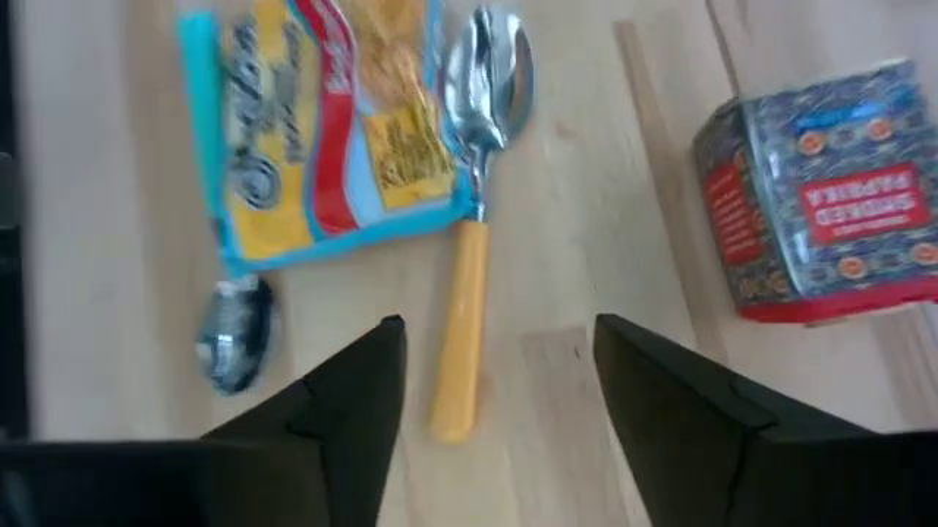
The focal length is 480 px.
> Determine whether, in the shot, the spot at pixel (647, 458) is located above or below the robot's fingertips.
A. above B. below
B
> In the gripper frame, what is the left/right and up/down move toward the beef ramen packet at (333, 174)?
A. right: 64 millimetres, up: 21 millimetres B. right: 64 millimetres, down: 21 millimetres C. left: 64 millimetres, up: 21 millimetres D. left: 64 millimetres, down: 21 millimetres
C
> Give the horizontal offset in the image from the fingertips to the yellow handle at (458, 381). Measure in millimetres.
left: 14 millimetres
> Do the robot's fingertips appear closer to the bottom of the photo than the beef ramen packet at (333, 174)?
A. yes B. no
A
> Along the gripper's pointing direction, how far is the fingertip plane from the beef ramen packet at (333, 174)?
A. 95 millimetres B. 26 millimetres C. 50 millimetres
A
